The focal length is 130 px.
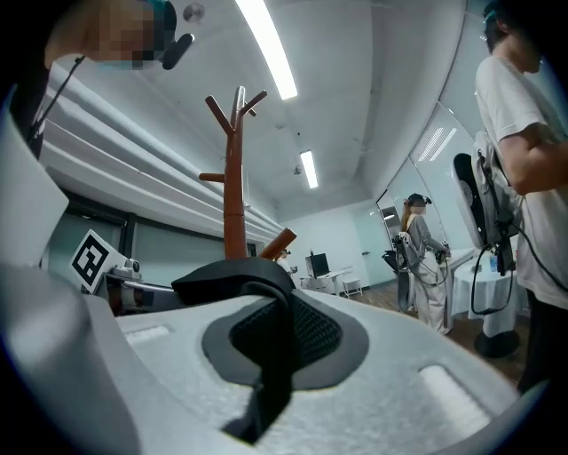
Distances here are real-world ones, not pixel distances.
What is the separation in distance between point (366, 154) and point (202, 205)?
4161 millimetres

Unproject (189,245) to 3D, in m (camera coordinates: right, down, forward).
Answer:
(-1.583, 0.350, 1.909)

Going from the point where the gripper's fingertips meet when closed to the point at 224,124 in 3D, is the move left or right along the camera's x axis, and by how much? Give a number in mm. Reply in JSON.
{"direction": "left", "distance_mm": 127}

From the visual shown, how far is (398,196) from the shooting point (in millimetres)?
2516

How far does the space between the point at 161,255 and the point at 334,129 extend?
12.418 ft

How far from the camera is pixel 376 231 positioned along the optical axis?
3.609 meters

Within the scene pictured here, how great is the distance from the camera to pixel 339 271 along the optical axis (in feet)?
11.214

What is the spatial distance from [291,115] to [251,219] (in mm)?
2043

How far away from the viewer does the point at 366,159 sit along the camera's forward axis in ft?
11.171

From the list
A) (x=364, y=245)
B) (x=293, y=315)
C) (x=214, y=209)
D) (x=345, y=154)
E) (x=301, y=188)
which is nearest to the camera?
(x=293, y=315)

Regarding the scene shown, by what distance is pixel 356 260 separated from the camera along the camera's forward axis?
11.978ft

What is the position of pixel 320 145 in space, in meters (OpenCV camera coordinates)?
(0.803, -1.832, 2.803)

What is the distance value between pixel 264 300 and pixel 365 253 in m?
4.303

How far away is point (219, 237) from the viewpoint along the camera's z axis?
258.6cm

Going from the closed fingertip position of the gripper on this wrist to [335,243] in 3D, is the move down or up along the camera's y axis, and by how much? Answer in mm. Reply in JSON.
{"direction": "down", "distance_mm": 526}

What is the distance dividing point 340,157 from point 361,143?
66.8 centimetres

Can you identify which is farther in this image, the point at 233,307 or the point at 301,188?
the point at 301,188

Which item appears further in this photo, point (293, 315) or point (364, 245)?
point (364, 245)

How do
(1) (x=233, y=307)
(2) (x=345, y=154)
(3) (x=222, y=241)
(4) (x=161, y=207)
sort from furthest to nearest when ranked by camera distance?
(2) (x=345, y=154) > (3) (x=222, y=241) > (4) (x=161, y=207) > (1) (x=233, y=307)

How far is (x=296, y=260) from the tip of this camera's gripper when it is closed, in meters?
4.254

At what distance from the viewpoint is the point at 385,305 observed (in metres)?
2.104

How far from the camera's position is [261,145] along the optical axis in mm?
2481

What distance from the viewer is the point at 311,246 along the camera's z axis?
419.9cm

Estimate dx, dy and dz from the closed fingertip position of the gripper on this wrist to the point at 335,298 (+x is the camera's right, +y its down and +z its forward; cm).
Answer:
(4.2, 0.1, -1.9)

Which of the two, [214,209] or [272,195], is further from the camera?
[272,195]

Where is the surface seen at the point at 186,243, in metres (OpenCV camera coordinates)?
(-1.604, 0.302, 1.870)

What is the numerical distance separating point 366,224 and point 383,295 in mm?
2087
